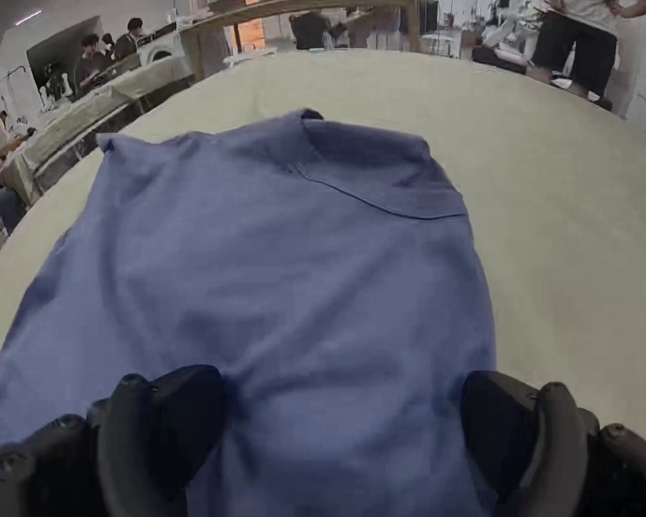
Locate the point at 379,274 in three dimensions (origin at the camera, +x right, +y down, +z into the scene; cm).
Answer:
(2.6, 0.8, 11.8)

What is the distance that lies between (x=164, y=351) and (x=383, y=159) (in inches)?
6.45

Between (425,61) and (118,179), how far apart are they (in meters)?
0.643

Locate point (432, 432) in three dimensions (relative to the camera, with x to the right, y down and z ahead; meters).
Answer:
(0.039, 0.065, 0.079)

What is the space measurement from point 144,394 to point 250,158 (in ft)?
0.553

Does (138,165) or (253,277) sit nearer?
(253,277)

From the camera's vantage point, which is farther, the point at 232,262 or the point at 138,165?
the point at 138,165

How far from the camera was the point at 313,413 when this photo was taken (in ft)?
0.284

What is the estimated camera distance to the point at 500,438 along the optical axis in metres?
0.057

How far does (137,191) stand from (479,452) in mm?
273

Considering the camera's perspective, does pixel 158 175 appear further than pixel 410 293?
Yes

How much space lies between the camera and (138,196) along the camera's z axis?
180mm

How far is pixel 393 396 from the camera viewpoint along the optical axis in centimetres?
8.7

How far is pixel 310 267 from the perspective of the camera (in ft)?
0.409

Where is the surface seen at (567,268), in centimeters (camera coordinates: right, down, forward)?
(14.3, 0.7, 11.1)

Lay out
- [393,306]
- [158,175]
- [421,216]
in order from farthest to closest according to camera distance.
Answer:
[158,175] > [421,216] > [393,306]

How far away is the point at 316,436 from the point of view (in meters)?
0.082

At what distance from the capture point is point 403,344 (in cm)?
9.9

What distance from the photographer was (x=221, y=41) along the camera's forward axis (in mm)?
1682

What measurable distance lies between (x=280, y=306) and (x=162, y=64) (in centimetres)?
175.3

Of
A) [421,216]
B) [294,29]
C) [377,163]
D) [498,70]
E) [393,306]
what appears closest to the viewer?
[393,306]

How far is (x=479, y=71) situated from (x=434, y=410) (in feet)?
2.184

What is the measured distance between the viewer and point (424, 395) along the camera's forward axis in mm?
86
